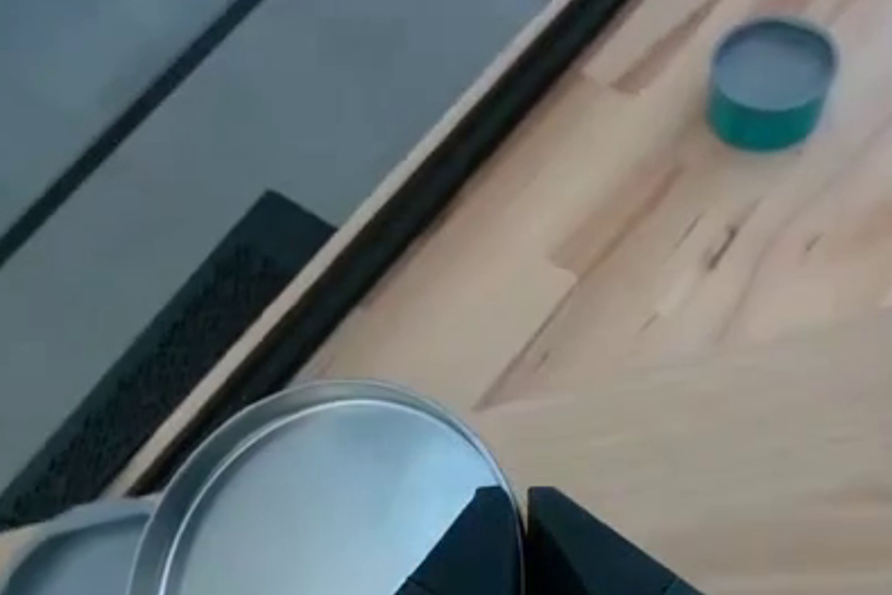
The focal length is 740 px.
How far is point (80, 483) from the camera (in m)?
0.75
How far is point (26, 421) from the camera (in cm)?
158.4
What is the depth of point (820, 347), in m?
0.21
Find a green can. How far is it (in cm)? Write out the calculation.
Position in the image: (773, 62)
Opposite edges: (712, 78), (827, 89)
Size in the image = √((827 - 712)² + (89 - 78)²) = 116 px
Actual size ≈ 5.8 cm
Depth = focal length × actual size / size in the image = 740 × 5.8 / 116 = 37.0 cm
